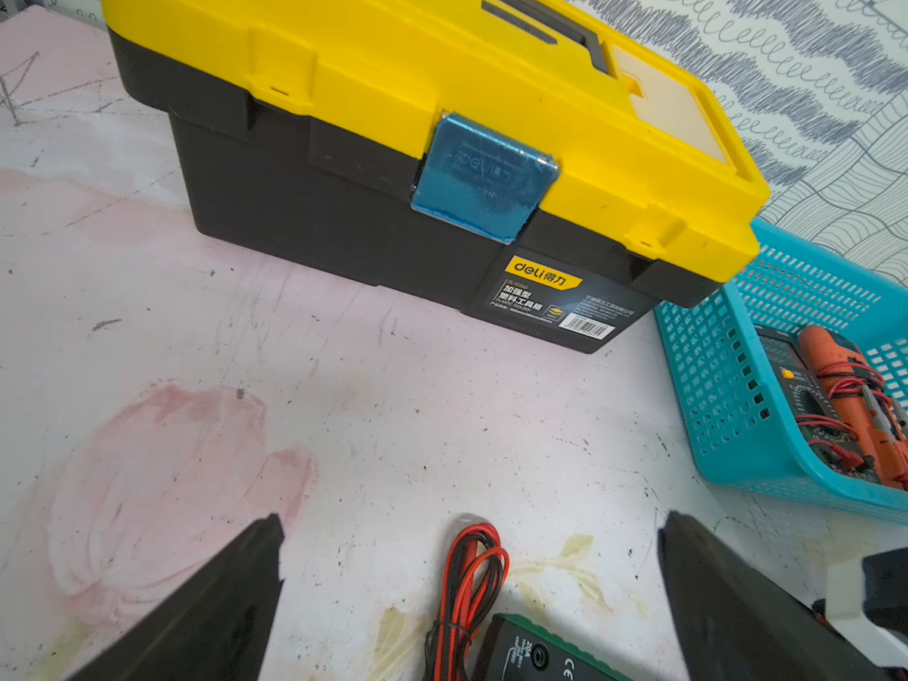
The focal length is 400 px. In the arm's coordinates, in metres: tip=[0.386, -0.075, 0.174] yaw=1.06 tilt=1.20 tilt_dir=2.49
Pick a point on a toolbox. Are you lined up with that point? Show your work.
Toolbox: pixel (431, 136)
Spot straight below the gripper: (368, 615)
Gap right in the picture ≈ -0.022 m, ignoring height (the point only appears right of the landing spot because of the viewpoint)
Gap up in the picture ≈ 0.166 m
Picture right, in the arm's axes = (cos(yaw), sin(yaw)) = (cos(1.06), sin(1.06)) = (0.489, 0.872)
Picture up, in the arm's axes = (-sin(yaw), cos(yaw)) = (-0.872, 0.489)
Move = gap right * picture right + gap up * picture up = -0.022 * (0.489, 0.872) + 0.166 * (-0.872, 0.489) = (-0.156, 0.062) m
New position = tip + move = (0.386, -0.075) + (-0.156, 0.062) = (0.230, -0.013) m
Length of the move = sqrt((-0.156)^2 + 0.062^2) = 0.168 m
Lined up (within 0.02 m)? 0.168 >= 0.02, so no
